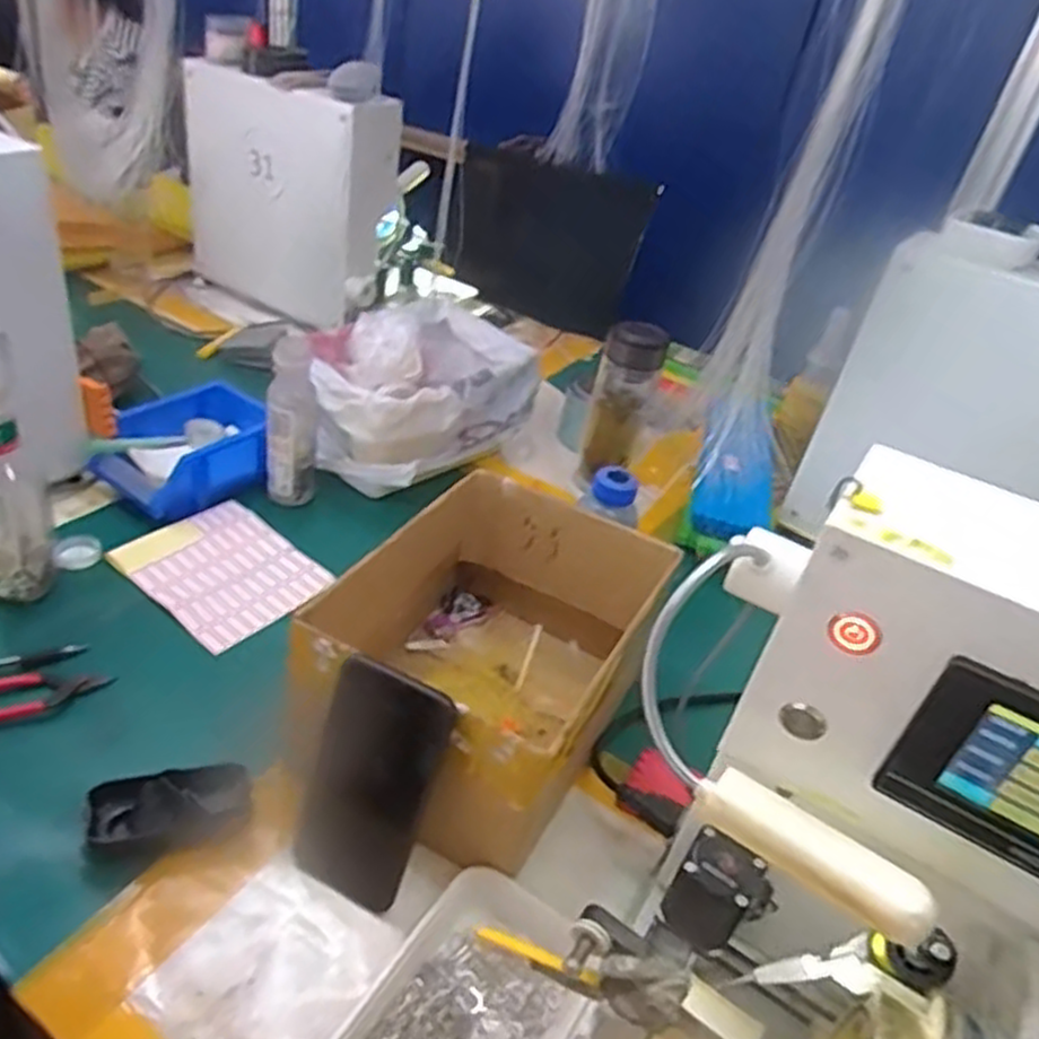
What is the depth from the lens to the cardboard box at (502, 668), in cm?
63.9
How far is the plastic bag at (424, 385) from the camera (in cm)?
101.3
